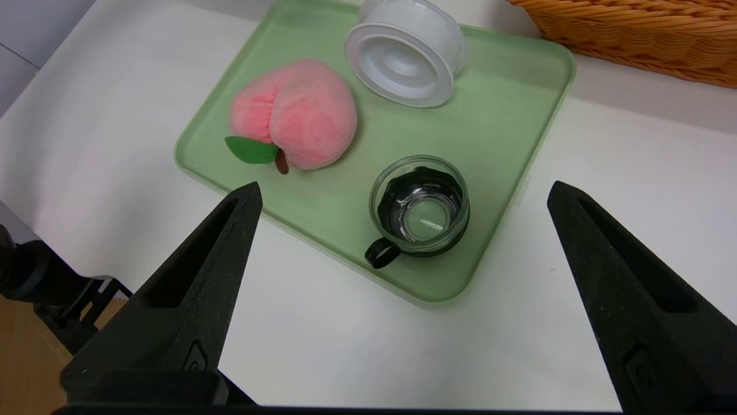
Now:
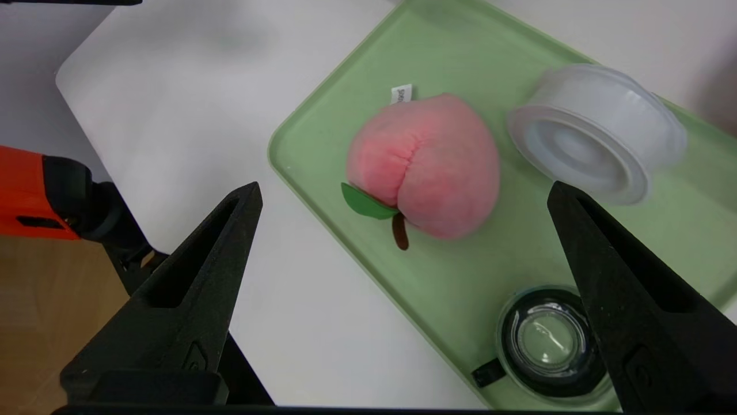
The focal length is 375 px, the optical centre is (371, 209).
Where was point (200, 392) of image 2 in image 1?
on the gripper
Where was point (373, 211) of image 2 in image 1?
[258, 154]
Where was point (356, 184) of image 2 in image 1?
[237, 134]
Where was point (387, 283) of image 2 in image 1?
[293, 226]
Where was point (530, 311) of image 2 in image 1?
[405, 200]
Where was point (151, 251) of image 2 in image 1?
[88, 302]
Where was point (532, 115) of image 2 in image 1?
[356, 43]
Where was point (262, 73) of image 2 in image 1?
[162, 101]
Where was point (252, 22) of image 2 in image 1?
[149, 67]
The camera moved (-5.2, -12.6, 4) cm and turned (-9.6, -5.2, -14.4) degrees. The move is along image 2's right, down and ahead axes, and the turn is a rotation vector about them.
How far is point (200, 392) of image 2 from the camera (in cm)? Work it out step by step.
Match in image 1: it moves with the camera, so can't triangulate
Depth by eye ≈ 5.7 cm
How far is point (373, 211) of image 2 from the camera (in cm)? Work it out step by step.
Match in image 1: (258, 154)
Lens distortion: small
Corrected for the turn = (258, 154) rotated by (9.6, 5.2, 14.4) degrees = (315, 67)
Disparity in y = 67 - 211 = -144 px
Pixels from centre = 67 - 209 = -142 px
Depth = (focal length * move down - pixels from centre * move ahead) / disparity = (375 * (-12.6) - (-142) * 4) / (-144) = (-4725 - (-568)) / (-144) = -4157 / (-144) = 28.9 cm
